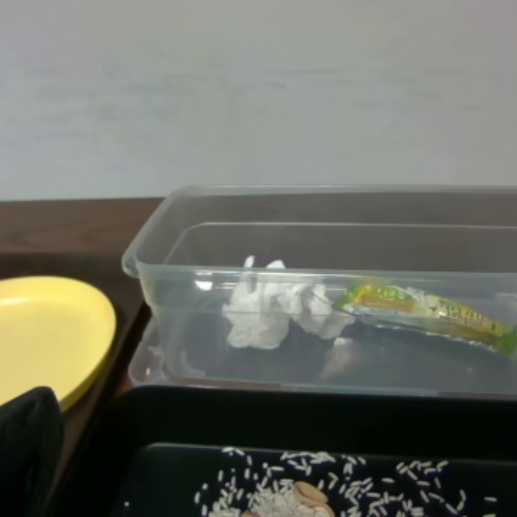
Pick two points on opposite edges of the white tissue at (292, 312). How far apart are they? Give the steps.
Actual size: about 7.9 cm
Endpoints: (223, 309), (350, 316)
Apparent size = sqrt((350 - 223)^2 + (316 - 309)^2) = 127 px
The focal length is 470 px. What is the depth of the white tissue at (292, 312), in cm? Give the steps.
Depth = focal length * actual size / apparent size = 470 * 7.9 / 127 = 29.2 cm
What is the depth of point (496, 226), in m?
0.368
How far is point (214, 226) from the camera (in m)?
0.382
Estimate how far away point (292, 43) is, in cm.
52.4
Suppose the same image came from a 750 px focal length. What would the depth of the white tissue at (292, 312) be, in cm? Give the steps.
Depth = focal length * actual size / apparent size = 750 * 7.9 / 127 = 46.7 cm
